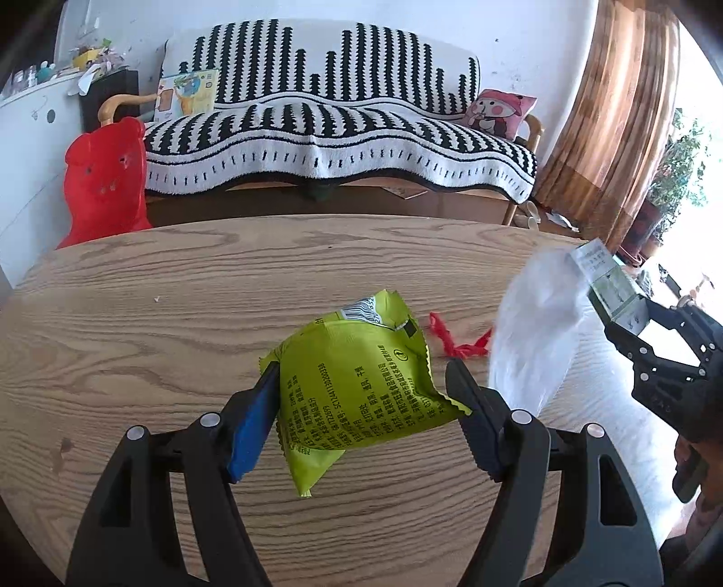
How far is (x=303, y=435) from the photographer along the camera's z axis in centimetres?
9.0

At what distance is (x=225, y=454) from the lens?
61 millimetres

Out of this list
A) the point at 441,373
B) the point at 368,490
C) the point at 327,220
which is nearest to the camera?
the point at 368,490

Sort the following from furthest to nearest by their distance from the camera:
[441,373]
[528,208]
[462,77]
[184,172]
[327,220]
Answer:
[528,208] > [462,77] > [184,172] > [327,220] > [441,373]

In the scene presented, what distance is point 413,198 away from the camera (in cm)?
142.9

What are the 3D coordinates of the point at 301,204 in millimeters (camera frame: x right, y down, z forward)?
(-264, -382, 1138)

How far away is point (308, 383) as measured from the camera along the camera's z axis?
93 millimetres

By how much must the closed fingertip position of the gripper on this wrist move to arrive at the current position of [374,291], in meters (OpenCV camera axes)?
(0.011, -0.036, 0.117)

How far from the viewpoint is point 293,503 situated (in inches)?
4.70

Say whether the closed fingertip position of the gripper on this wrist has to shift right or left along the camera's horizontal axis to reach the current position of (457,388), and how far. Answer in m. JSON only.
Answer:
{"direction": "right", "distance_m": 0.035}

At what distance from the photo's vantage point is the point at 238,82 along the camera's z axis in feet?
2.751

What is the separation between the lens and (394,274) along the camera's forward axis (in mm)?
268

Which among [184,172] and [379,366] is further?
[184,172]

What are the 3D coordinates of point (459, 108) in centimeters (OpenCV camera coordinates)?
(49.2, -93.6, 112.1)

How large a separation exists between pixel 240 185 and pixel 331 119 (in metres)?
0.330

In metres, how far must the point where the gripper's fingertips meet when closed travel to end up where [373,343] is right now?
0.038

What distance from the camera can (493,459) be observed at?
0.062 meters

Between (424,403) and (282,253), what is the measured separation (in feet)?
0.731

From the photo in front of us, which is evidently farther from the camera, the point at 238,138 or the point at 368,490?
the point at 238,138

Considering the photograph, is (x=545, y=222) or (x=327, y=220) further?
(x=545, y=222)

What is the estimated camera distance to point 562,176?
5.125 ft

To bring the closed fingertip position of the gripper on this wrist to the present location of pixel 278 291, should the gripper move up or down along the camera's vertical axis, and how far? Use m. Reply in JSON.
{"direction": "up", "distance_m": 0.036}

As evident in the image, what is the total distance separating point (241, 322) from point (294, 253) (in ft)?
0.318

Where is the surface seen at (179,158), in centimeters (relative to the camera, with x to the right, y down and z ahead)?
(-51.2, -37.6, 58.4)

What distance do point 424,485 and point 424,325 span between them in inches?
5.09

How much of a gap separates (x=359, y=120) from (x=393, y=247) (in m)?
0.630

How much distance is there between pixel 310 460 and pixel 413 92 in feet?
4.636
